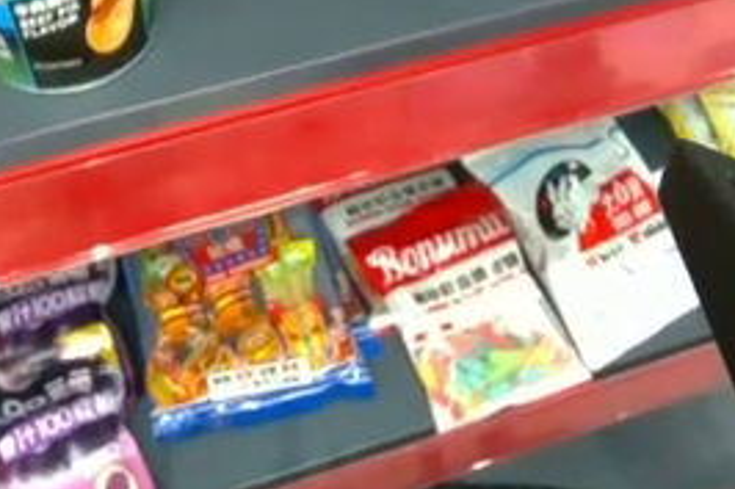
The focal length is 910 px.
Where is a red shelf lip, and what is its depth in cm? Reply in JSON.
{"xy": [81, 205], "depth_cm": 29.8}
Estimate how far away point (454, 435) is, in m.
0.658
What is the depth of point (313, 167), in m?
0.314
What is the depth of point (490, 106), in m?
0.321
